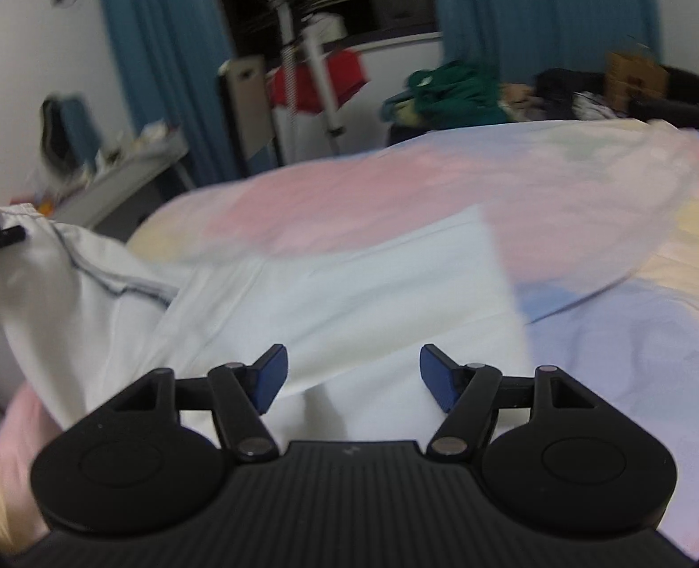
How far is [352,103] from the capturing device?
148.1 centimetres

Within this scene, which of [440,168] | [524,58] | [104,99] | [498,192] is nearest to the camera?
[498,192]

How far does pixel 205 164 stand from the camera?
1779mm

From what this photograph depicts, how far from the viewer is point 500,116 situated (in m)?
1.010

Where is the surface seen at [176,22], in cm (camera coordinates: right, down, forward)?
(-97.0, -143.7, 121.4)

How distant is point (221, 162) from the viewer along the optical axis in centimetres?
177.0

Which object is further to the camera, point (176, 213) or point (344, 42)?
point (344, 42)

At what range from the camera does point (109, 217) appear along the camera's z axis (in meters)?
1.513

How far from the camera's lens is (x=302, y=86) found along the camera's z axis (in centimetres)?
112.1

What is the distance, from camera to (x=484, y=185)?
39.6 centimetres

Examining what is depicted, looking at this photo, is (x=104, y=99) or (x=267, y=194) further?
(x=104, y=99)

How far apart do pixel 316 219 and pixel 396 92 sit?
1.318m

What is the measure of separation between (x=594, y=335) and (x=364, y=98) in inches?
62.36

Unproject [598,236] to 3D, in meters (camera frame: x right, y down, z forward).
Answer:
(0.266, -0.049, 0.279)

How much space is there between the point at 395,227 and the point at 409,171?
14.1cm

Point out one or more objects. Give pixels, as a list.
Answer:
- white garment (370, 299)

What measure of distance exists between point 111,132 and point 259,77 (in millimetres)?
1145

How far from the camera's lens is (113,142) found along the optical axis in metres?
1.461
